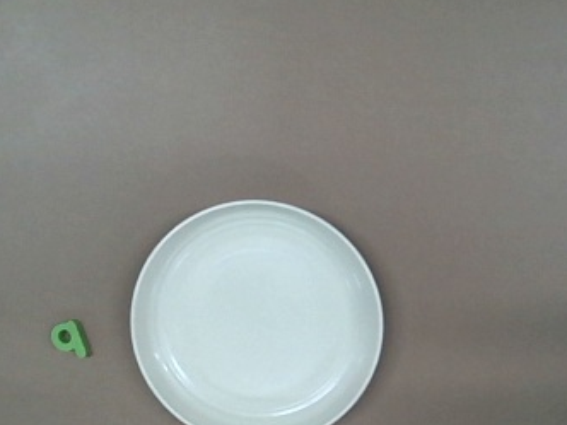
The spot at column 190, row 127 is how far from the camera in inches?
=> around 20.9 in
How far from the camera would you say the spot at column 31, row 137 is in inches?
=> around 21.3 in
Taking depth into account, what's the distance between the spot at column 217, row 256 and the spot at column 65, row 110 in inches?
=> around 6.6 in
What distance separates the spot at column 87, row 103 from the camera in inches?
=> around 21.1 in
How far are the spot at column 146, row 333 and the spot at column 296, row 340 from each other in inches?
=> around 4.8 in
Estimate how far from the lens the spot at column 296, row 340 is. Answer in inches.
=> around 20.9 in
